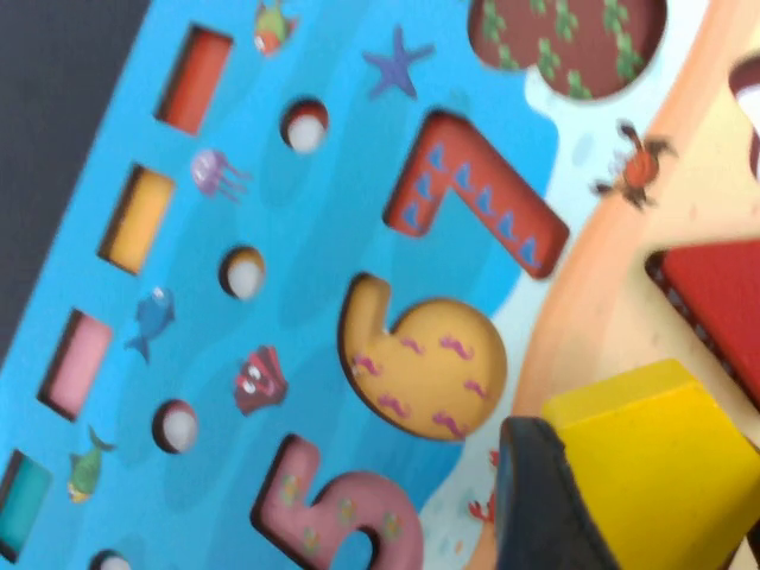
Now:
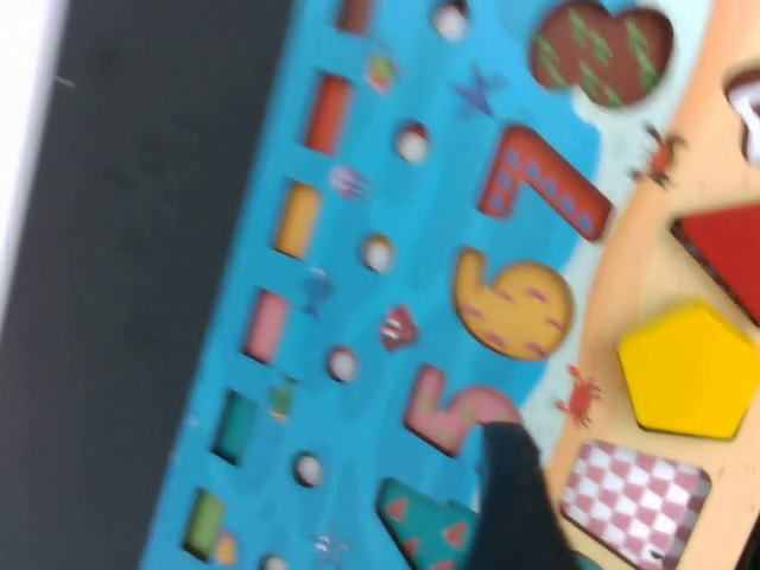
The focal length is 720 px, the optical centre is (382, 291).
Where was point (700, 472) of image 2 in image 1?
out of view
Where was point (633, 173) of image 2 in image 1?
[599, 187]
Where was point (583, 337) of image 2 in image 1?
[516, 413]
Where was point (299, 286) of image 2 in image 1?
[129, 311]
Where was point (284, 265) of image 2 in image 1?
[113, 280]
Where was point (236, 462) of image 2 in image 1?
[15, 557]
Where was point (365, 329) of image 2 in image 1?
[213, 378]
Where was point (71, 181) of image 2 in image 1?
out of view
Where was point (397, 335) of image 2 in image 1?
[257, 390]
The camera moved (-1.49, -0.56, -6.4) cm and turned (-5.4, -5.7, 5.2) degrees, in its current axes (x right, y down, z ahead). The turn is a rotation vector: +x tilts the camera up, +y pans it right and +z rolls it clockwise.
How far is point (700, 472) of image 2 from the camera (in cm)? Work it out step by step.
Same point in image 1: out of view, so can't triangulate
Depth ≈ 19.7 cm
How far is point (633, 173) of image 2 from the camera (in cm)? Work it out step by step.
Same point in image 1: (599, 187)
Lens distortion: small
Without the rotation = (599, 187) rotated by (5.4, 5.7, -5.2) degrees = (671, 88)
Disparity in y = 88 − 173 = -85 px
Pixels from centre = 88 − 291 = -203 px
Depth = (focal length × move down − pixels from centre × move ahead) / disparity = (720 × (-0.56) − (-203) × (-6.4)) / (-85) = (-403.2 − 1299.2) / (-85) = -1702.4 / (-85) = 20.0 cm
